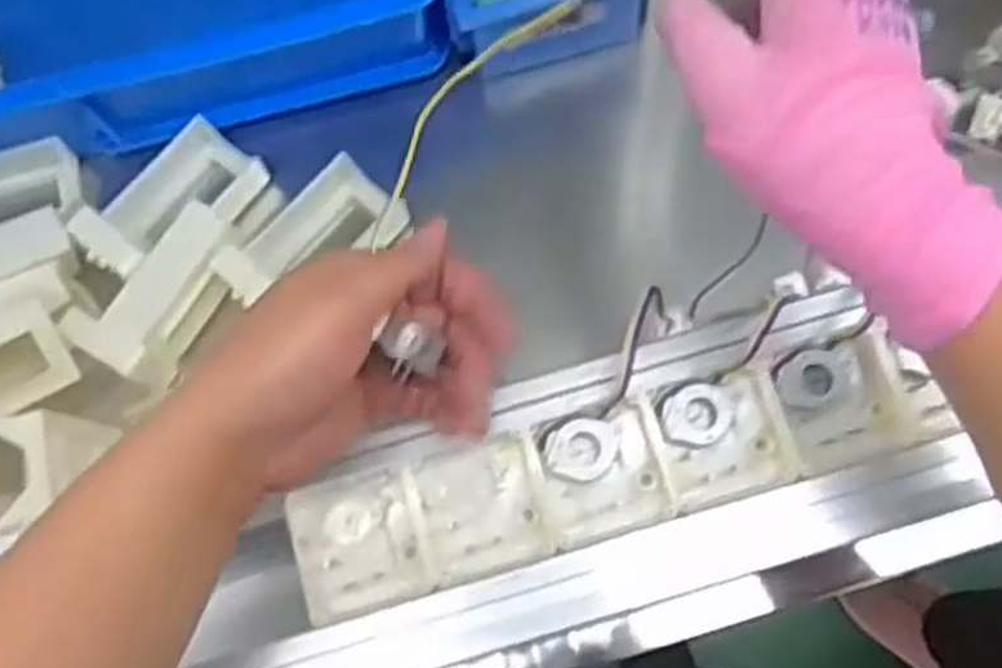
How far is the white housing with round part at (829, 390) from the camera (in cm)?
41.4
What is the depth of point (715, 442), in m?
0.40
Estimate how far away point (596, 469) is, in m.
0.40
